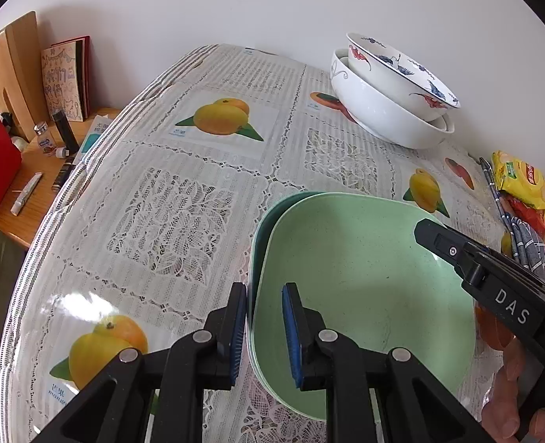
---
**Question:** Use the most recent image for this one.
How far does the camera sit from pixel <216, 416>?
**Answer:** approx. 10.7 cm

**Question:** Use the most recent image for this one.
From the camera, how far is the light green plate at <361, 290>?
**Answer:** approx. 13.8 cm

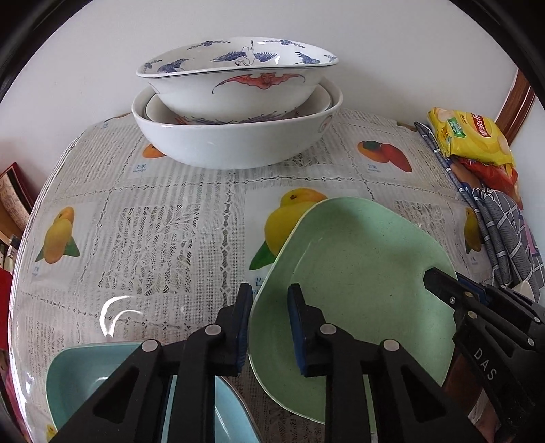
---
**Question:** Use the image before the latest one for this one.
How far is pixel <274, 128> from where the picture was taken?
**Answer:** approx. 23.7 cm

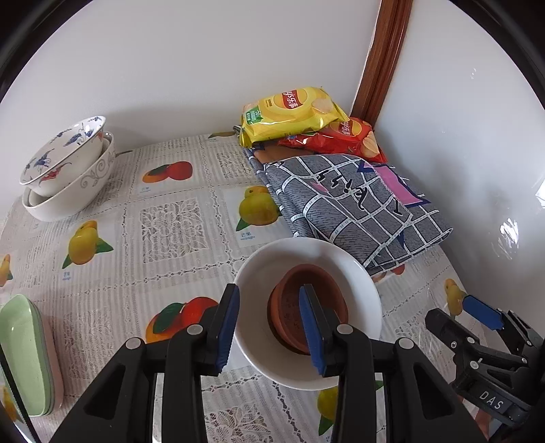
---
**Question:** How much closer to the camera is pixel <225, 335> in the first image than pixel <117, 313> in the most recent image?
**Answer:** 8.8 cm

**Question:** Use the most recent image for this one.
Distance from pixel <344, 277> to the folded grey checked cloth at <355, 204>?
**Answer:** approx. 12.4 cm

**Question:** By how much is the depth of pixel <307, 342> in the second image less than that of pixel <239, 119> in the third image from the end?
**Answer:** 16.1 cm

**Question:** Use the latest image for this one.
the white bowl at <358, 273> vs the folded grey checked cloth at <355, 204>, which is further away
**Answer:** the folded grey checked cloth

